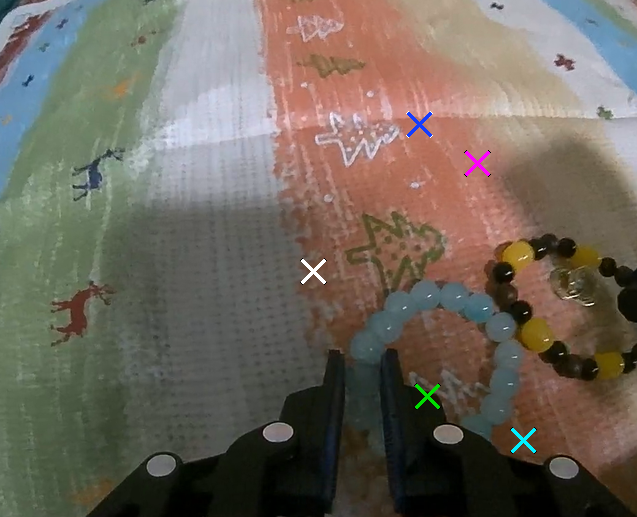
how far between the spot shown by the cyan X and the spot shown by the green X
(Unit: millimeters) 59
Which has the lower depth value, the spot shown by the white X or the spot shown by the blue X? spot shown by the white X
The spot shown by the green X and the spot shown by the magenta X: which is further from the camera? spot shown by the magenta X
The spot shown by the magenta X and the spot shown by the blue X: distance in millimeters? 38
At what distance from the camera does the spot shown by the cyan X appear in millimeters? 112
